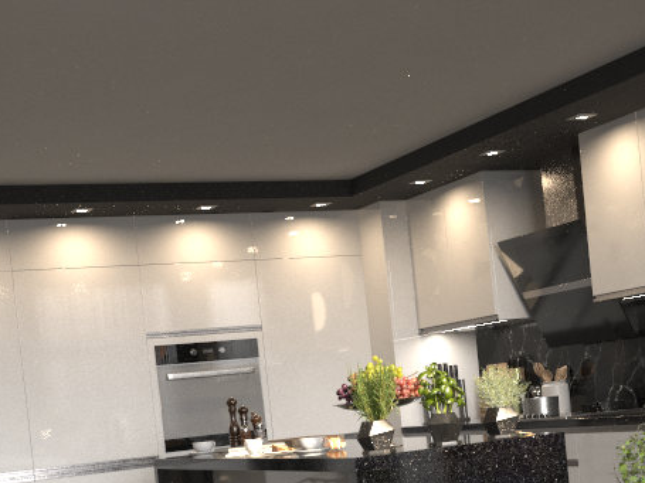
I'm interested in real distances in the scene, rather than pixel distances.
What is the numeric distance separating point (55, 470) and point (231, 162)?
2011 mm

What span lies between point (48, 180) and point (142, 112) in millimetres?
1398

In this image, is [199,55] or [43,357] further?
[43,357]

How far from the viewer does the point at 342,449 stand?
504 centimetres

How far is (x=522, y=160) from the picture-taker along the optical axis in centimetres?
689

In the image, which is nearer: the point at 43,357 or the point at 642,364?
the point at 642,364

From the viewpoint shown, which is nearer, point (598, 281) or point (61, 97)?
point (61, 97)

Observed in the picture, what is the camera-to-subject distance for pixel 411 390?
492 cm

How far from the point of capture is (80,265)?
717 cm

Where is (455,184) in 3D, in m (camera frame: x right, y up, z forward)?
(0.77, 0.32, 7.31)

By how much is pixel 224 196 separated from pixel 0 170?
1369 millimetres

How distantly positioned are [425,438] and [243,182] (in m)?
2.37

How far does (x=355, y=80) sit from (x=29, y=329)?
274 cm

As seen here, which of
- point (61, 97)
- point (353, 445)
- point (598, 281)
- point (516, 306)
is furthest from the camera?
point (516, 306)

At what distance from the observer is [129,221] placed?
24.1ft

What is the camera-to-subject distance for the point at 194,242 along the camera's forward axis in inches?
295

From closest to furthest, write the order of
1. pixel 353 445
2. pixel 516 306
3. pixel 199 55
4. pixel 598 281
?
pixel 199 55 → pixel 353 445 → pixel 598 281 → pixel 516 306

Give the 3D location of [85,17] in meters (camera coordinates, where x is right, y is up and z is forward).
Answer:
(-0.75, 0.70, 4.11)

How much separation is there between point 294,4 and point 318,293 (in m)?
3.76

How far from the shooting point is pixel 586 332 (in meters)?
6.67

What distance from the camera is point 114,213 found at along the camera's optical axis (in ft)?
23.6

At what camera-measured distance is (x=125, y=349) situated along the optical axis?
7.21 meters

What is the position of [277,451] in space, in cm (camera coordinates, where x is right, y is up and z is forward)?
(-19, -89, 525)
